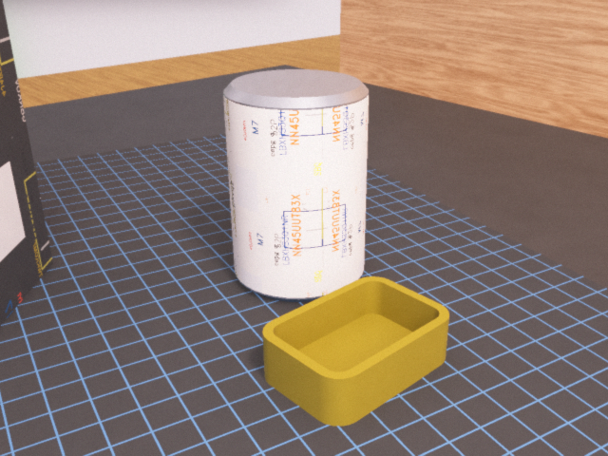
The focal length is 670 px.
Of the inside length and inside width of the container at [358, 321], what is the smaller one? 4 cm
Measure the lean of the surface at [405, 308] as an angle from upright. 0 deg
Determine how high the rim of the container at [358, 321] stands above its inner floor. 2 cm
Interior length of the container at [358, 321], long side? 7 cm
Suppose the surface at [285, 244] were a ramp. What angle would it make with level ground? 90 deg
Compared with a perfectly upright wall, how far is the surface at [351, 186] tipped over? 0 deg
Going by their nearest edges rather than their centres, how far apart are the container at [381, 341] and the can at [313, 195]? 2 cm
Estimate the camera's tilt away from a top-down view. 65 deg
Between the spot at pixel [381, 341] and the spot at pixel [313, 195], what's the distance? 8 cm
